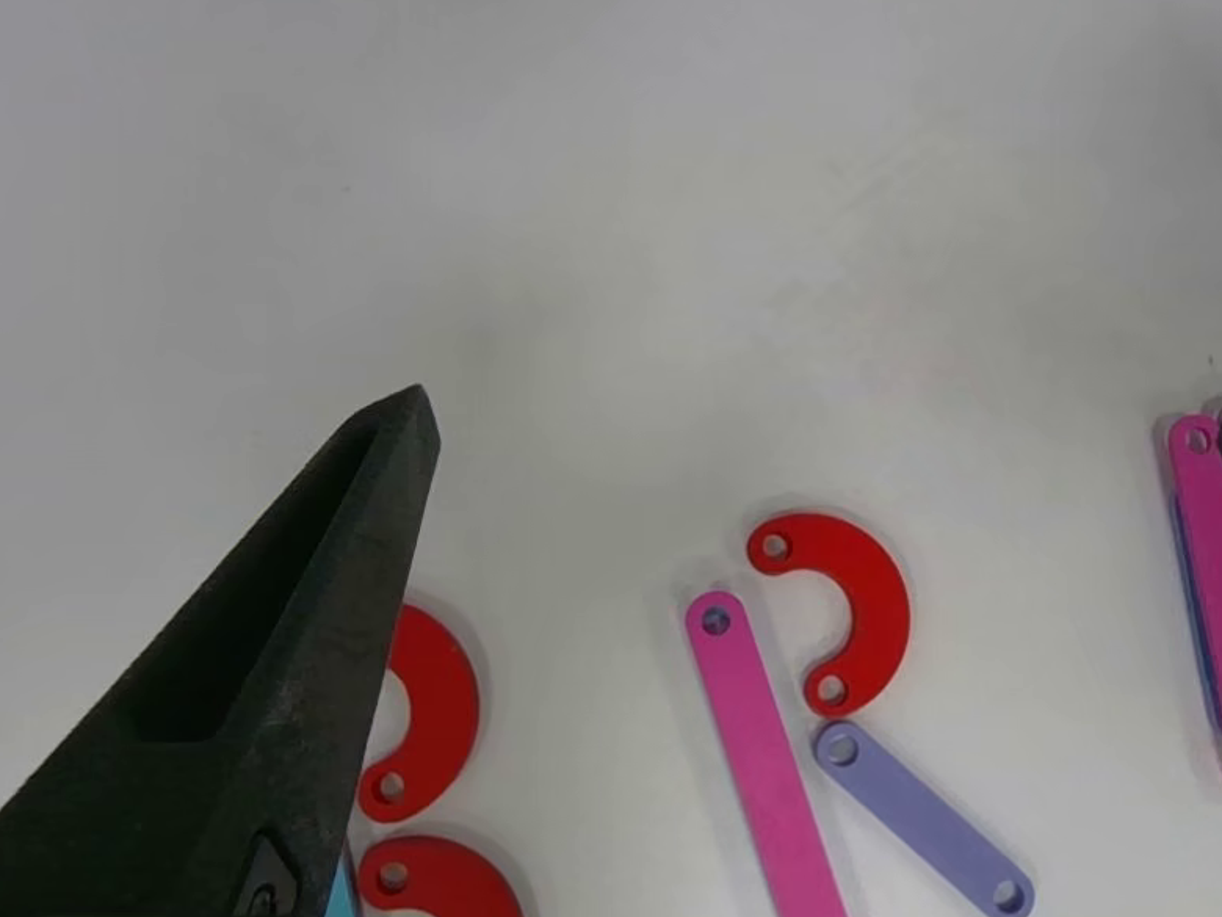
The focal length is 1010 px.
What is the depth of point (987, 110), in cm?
38.1
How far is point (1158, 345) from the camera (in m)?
0.370
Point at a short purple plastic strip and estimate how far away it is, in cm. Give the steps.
Location: (854, 759)
Endpoints: (821, 730), (1028, 914)
Size in the image = sqrt((1028 - 821)**2 + (914 - 730)**2) = 277 px
Actual size ~ 9.0 cm
Distance = focal length * actual size / size in the image = 1010 * 9.0 / 277 = 32.8 cm
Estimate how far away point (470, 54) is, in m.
0.368
